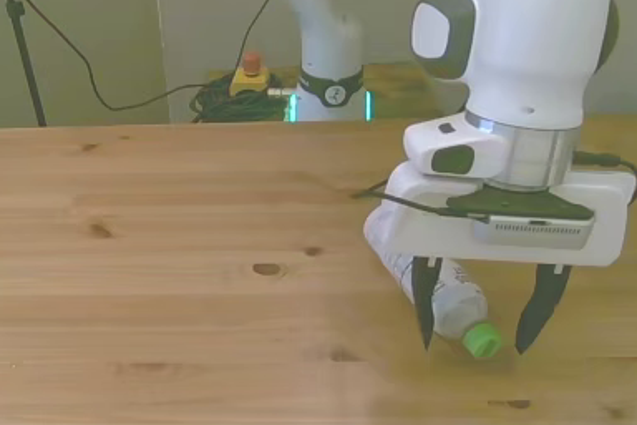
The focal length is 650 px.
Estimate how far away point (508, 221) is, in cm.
52.9
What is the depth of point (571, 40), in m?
0.451
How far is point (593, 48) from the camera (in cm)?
45.9
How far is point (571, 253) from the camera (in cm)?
53.4
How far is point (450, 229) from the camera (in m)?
0.535
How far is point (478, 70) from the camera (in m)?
0.501
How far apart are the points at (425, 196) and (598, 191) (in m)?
0.134
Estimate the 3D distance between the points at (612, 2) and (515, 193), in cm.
19.5
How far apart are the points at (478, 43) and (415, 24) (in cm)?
9.0
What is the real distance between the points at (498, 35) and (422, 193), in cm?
13.4
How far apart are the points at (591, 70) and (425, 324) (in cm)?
25.1
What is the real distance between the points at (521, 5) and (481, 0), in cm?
4.4
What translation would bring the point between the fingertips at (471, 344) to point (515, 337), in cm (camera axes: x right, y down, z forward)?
4.0, -0.5, 0.2
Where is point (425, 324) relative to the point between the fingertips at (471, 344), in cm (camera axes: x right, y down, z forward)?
-4.7, -2.2, -1.7
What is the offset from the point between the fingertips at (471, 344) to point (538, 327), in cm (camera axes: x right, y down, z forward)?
5.0, -2.1, -2.3
